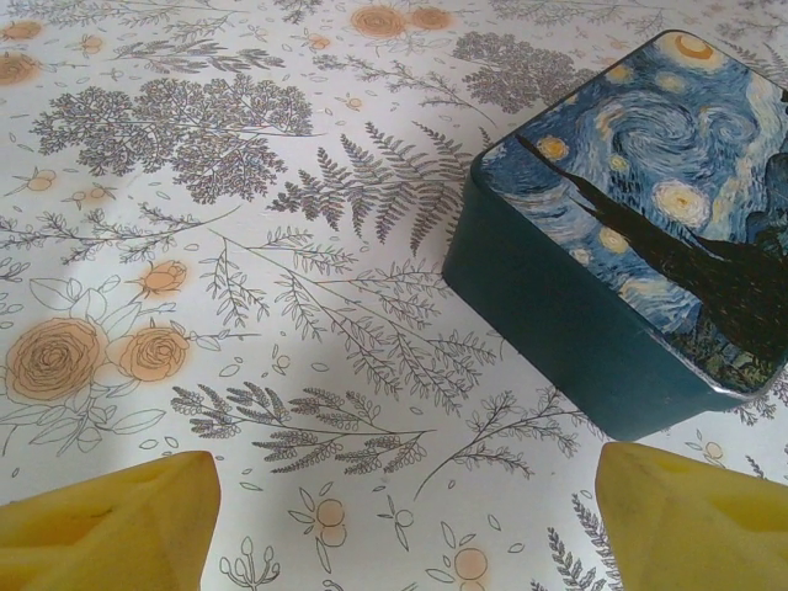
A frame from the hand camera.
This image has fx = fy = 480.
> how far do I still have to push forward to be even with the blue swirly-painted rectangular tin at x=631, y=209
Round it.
It's 11 centimeters.
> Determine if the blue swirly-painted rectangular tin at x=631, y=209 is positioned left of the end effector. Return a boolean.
False
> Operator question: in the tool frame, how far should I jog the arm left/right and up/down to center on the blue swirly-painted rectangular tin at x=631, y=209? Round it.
You'd move 9 centimeters right and 2 centimeters up.
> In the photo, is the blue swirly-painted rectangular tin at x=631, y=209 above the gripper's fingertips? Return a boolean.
True.
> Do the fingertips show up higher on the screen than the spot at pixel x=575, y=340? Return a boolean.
False.
